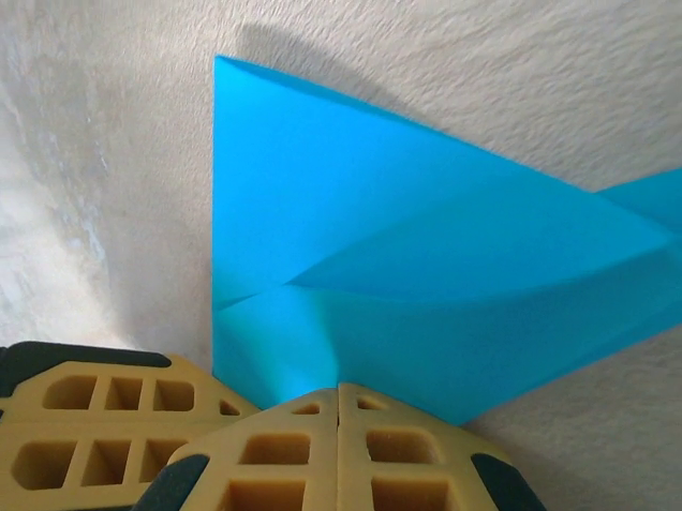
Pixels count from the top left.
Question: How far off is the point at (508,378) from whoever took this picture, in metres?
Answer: 0.06m.

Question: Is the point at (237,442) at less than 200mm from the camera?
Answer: yes

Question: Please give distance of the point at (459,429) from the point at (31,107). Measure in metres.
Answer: I'd say 0.18m.

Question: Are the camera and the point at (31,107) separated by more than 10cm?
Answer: yes

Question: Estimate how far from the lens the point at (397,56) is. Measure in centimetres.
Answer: Maybe 6cm.

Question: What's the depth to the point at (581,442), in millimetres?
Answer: I'd estimate 62mm.

